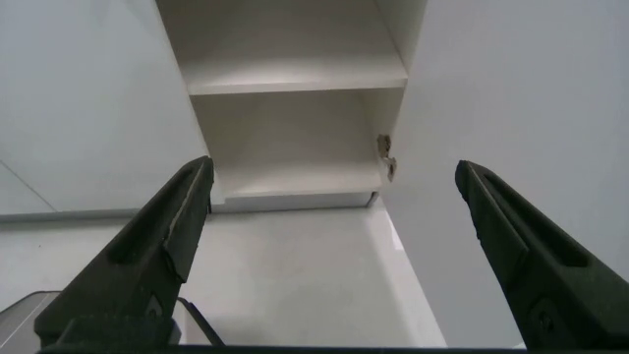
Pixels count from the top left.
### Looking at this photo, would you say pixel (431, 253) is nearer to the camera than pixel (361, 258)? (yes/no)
Yes

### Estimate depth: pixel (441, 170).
About 18.0 inches

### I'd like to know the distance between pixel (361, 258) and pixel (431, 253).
About 9.2 inches

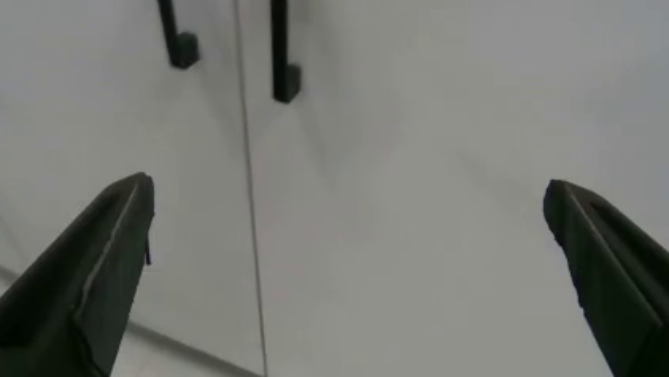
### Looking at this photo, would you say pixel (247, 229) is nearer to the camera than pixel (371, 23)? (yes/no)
No

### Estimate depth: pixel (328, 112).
About 15.1 inches

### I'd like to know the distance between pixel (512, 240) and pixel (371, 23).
About 7.8 inches

